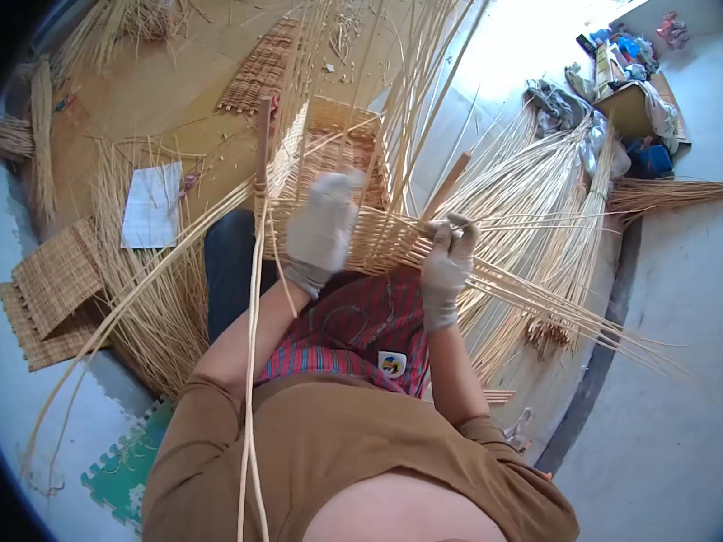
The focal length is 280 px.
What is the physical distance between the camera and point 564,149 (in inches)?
43.57

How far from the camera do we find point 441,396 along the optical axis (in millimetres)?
397

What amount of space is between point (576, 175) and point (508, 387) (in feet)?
3.948

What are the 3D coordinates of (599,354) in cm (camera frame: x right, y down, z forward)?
(130.4, 47.4, 107.2)

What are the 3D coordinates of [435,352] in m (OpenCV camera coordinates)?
(0.110, 0.124, 0.399)

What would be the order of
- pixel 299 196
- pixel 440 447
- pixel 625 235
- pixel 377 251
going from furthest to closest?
pixel 625 235 → pixel 377 251 → pixel 299 196 → pixel 440 447

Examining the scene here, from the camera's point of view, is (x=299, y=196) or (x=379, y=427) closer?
(x=379, y=427)

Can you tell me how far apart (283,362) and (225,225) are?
26.1 centimetres

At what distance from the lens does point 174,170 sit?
30.34 inches

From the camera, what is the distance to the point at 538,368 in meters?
1.056

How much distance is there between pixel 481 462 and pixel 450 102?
4.315 ft

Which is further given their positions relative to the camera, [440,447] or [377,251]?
[377,251]

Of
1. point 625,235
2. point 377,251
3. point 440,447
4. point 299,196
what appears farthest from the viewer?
point 625,235

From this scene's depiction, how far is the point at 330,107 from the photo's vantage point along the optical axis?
810 mm

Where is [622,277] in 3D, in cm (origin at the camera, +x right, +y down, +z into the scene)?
(159.1, 4.1, 114.7)

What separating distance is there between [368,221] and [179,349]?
2.320 ft

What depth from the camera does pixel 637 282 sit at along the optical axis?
3.327 ft

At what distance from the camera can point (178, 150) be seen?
0.787 meters

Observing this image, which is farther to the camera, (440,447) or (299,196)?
(299,196)

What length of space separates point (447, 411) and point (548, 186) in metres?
1.203

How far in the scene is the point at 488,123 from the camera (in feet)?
3.458

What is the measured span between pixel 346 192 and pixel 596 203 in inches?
60.61

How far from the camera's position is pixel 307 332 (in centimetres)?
55.1
